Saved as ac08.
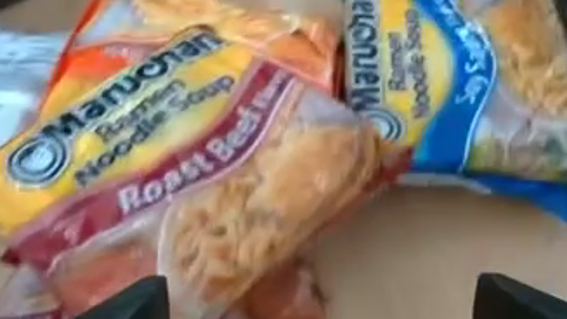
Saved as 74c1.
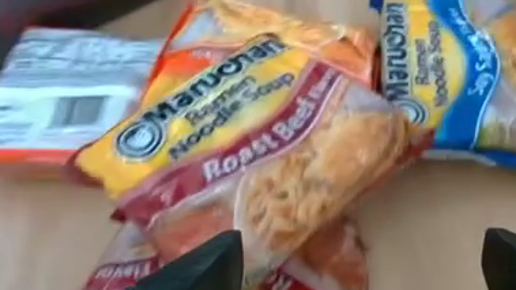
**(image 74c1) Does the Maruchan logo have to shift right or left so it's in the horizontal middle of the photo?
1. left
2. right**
2.

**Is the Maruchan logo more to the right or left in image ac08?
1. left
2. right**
1.

